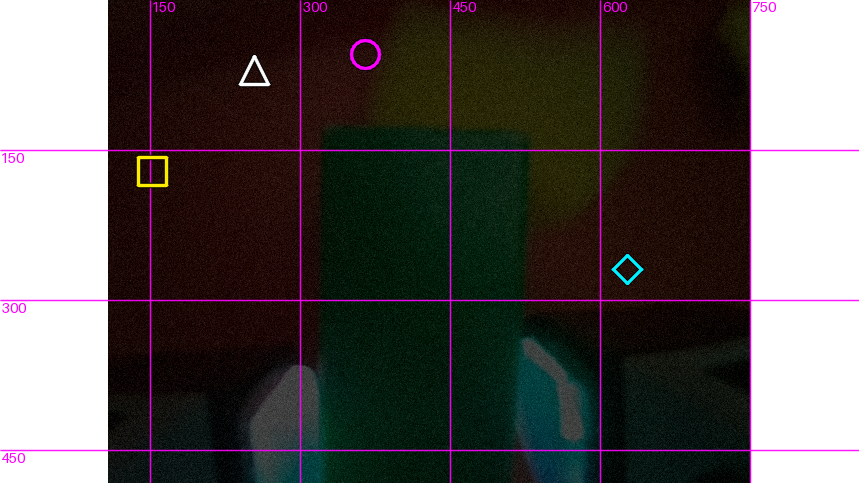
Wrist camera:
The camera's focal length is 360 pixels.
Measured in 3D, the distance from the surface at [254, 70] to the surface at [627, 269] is 5 inches.
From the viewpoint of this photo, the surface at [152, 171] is 4 inches away.
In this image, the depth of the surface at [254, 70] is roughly 4 inches.
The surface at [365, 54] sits 4 inches from the camera.
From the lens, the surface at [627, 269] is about 5 inches away.
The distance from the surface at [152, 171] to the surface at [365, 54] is 3 inches.
